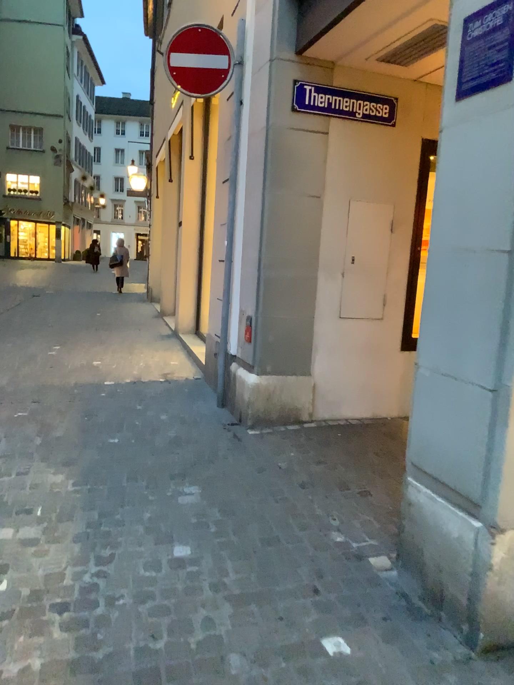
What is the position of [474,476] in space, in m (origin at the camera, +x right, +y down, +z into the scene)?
(0.73, 0.47, 1.90)

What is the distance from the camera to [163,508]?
113 inches

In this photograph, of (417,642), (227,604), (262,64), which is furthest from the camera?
(262,64)

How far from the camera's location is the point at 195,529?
2.66 meters

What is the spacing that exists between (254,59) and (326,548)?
328 cm

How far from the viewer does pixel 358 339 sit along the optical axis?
4.47 meters

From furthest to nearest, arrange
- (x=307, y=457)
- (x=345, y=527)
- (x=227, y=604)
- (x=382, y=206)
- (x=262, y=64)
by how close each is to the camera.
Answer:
1. (x=382, y=206)
2. (x=262, y=64)
3. (x=307, y=457)
4. (x=345, y=527)
5. (x=227, y=604)

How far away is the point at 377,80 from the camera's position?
13.8ft

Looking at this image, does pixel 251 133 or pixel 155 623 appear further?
pixel 251 133

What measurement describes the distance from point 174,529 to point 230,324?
2357 millimetres

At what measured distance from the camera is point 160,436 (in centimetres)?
398

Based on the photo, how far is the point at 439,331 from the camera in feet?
6.90

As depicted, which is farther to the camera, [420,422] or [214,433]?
[214,433]

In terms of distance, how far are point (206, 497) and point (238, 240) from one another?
2.23 m

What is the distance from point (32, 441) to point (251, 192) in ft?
7.61

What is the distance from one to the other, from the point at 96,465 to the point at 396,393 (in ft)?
8.06

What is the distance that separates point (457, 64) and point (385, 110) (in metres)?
2.41

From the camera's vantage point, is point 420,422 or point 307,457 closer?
point 420,422

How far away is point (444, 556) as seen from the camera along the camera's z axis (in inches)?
80.0

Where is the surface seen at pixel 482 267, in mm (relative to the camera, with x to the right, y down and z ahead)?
(741, -221, 1864)

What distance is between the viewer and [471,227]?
1914 millimetres

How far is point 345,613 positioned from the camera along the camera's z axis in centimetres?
208

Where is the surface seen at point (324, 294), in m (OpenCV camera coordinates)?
(0.51, -0.31, 4.29)
